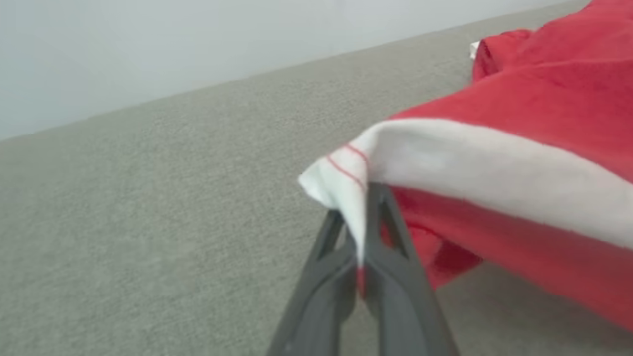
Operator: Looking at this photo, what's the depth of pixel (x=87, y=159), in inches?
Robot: 10.4 inches or so.
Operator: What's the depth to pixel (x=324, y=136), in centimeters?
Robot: Roughly 25.0 centimeters.
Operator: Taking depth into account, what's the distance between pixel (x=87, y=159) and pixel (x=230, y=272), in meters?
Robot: 0.146 meters
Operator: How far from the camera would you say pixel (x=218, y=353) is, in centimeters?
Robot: It's 15.2 centimeters away.
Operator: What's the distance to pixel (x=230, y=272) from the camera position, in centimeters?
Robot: The depth is 17.9 centimeters.
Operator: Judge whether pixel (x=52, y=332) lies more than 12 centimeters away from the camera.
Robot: yep
